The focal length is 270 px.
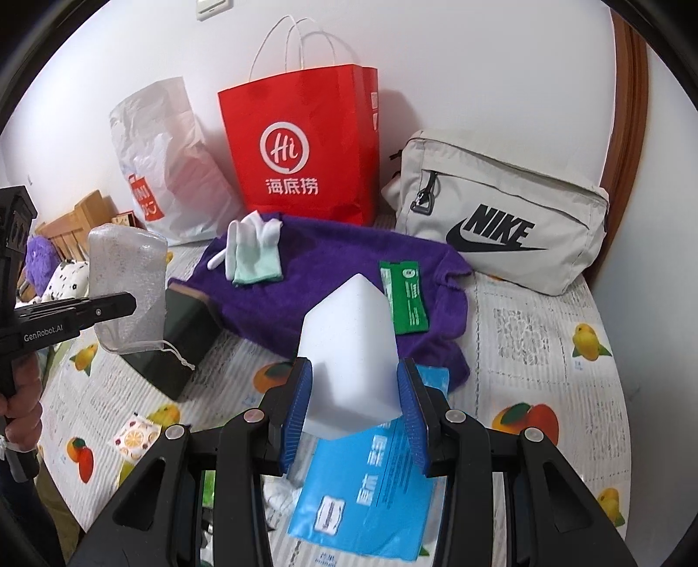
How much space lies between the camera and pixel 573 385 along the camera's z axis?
0.739ft

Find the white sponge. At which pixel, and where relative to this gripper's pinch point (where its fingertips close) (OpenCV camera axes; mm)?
(351, 366), offset (-2, -8, -23)

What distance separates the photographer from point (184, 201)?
1.228 ft

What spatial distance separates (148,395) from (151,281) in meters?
0.17

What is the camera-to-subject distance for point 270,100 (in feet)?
0.97

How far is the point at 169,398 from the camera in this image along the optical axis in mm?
232

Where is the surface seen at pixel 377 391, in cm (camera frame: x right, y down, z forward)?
(0.9, 3.7, 10.0)

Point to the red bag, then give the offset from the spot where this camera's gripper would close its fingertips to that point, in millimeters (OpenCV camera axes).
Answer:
[301,144], offset (-77, -255, 207)

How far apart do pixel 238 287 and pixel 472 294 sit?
12.54 inches

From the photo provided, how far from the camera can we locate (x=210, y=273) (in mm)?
348

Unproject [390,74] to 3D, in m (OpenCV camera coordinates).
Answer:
(0.060, -0.375, 0.335)

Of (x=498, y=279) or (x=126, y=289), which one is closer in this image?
(x=126, y=289)

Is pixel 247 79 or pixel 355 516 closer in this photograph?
pixel 355 516

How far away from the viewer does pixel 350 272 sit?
0.37 metres

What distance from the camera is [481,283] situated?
1.147 ft

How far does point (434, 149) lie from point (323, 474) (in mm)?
393

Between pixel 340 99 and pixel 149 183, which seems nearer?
pixel 340 99

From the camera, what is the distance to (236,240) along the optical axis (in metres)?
0.34

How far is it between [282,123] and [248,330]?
0.950ft
